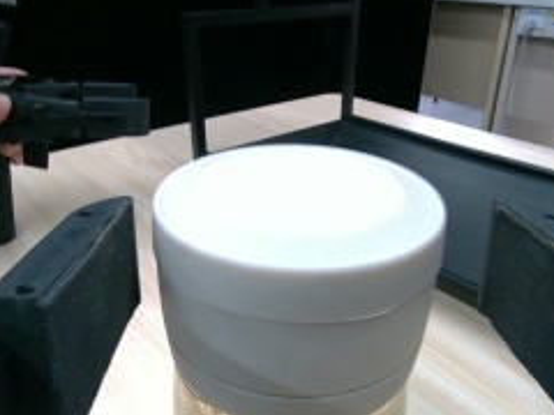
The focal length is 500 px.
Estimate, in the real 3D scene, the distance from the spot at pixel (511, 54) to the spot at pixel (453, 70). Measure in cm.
About 20.1cm

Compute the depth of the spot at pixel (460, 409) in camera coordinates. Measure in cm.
About 22.5cm

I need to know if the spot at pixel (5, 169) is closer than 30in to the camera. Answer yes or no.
Yes

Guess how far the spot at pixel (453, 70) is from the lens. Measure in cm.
About 161.8cm

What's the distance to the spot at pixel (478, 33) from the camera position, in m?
About 1.516m

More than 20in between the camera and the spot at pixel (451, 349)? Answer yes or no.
No

